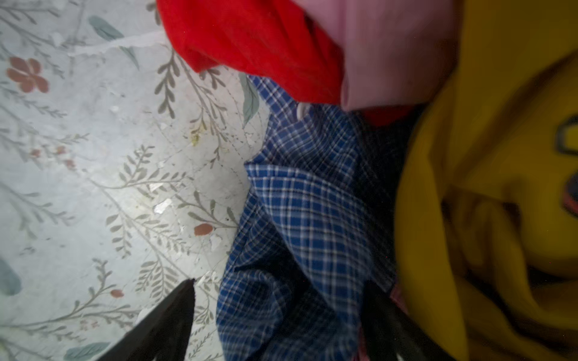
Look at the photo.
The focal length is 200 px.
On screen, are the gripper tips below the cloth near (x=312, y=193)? Yes.
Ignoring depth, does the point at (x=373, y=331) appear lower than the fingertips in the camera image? Yes.
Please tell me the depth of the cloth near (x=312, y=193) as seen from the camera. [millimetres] About 92mm from the camera.
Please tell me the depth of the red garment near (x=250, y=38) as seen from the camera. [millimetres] About 74mm from the camera.
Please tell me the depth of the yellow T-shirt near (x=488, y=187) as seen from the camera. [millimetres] About 70mm from the camera.
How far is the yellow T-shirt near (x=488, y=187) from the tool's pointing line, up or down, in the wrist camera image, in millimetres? Looks like 53mm up.
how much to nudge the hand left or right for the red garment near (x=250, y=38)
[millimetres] Maybe 9mm left.
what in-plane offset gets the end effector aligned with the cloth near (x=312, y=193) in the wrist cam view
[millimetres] That's 16mm right and 39mm up.
